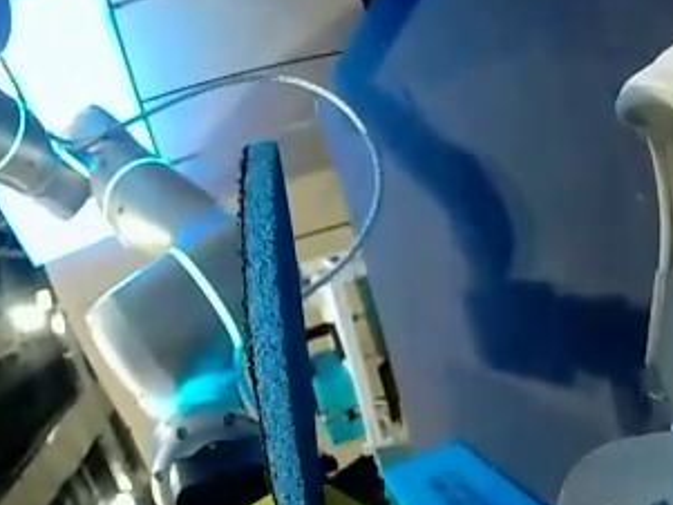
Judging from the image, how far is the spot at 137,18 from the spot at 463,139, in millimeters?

1953 mm

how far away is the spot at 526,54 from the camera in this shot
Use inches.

12.9 in

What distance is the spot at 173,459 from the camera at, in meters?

0.262 m

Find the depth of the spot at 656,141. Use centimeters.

14.7 cm

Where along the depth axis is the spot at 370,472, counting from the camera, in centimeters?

181.8 cm

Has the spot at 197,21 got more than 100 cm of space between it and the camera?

yes

